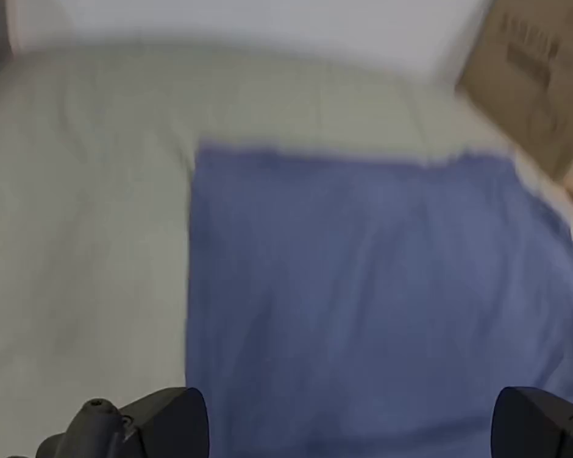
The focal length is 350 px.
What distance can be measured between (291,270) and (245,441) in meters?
0.18

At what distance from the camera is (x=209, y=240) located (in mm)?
368

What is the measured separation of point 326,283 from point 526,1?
1.06m

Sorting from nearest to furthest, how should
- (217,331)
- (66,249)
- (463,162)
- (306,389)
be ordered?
1. (306,389)
2. (217,331)
3. (66,249)
4. (463,162)

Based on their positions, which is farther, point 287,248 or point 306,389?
point 287,248

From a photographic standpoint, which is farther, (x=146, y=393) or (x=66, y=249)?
(x=66, y=249)

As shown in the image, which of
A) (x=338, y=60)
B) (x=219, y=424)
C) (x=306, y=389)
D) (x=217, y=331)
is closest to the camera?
(x=219, y=424)

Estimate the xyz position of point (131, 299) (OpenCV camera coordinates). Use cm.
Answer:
(-14.7, 6.4, 30.5)

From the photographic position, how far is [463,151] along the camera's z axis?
0.65 metres

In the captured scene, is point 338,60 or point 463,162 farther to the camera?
point 338,60

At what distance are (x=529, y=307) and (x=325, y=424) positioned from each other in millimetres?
313

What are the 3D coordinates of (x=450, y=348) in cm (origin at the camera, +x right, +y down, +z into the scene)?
(16.4, 12.3, 31.2)

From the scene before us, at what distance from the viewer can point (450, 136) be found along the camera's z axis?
0.71 metres

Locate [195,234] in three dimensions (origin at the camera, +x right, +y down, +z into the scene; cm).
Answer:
(-9.8, 0.6, 37.1)

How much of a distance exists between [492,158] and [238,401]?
685 mm

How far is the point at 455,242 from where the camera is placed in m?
0.44

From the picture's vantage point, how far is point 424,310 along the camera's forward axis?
1.127 ft

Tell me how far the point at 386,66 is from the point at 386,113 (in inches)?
16.73

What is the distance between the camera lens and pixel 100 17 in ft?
2.75

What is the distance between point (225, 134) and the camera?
0.53 meters

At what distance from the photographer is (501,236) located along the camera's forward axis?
467 millimetres

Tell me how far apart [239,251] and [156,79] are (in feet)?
1.56

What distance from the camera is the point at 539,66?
27.91 inches
